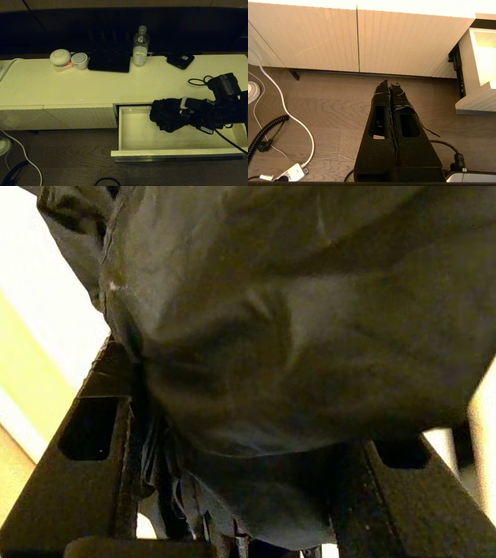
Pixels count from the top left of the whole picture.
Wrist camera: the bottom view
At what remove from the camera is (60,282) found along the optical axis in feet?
0.74

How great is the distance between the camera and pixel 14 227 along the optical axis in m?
0.21

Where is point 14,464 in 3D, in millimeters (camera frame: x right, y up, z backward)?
(-108, -43, -196)

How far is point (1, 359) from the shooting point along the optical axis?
20.2 centimetres

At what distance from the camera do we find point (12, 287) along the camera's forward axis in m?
0.22

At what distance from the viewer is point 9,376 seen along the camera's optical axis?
8.06 inches

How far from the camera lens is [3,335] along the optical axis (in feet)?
0.69

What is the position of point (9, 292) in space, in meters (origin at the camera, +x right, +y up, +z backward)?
(-0.130, 0.043, -0.225)

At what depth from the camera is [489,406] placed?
7.67 inches

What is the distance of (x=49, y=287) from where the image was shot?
227 millimetres

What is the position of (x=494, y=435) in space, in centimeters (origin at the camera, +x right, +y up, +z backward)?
(10.3, -2.6, -20.6)

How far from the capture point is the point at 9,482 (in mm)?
187
